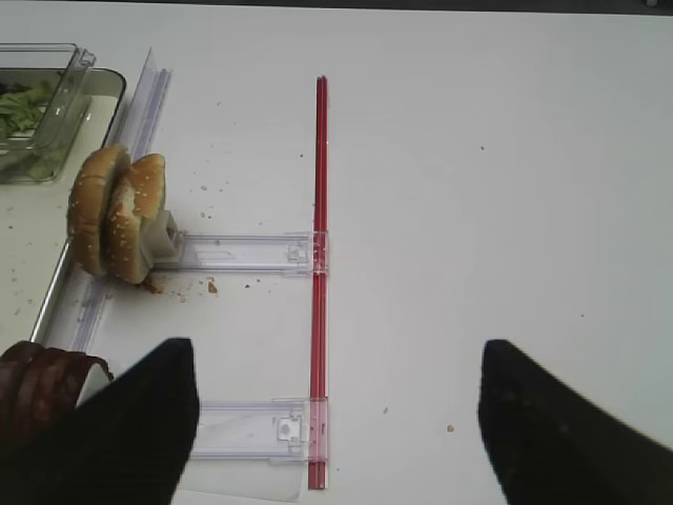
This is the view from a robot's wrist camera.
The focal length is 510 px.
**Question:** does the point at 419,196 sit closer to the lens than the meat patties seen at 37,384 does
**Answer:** No

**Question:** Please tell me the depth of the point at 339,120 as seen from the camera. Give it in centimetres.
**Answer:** Maybe 50.4cm.

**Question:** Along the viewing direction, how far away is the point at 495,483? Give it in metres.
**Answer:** Its depth is about 0.312m.

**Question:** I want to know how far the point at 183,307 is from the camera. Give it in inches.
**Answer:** Approximately 14.8in.

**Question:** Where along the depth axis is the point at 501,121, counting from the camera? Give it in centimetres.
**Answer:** The depth is 51.0cm.

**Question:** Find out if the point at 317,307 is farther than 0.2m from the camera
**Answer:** Yes

